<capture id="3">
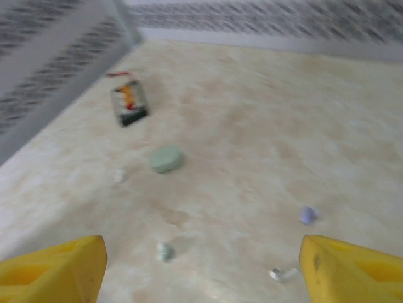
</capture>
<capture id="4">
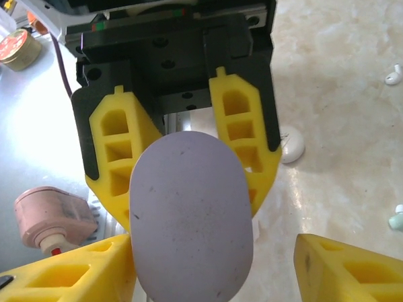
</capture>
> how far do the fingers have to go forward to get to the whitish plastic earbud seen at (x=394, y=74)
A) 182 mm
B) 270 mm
B) 270 mm
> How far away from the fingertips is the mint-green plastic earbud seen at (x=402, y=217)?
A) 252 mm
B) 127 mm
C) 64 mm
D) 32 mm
A) 252 mm
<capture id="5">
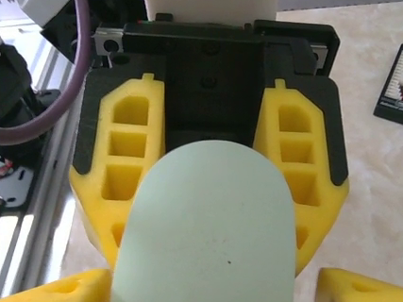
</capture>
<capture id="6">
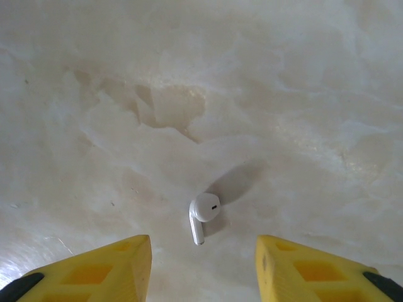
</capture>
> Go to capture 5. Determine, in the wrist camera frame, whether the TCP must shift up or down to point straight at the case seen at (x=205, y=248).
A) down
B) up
B) up
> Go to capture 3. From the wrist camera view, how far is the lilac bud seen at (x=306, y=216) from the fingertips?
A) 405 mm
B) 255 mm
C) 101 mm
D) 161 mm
B) 255 mm
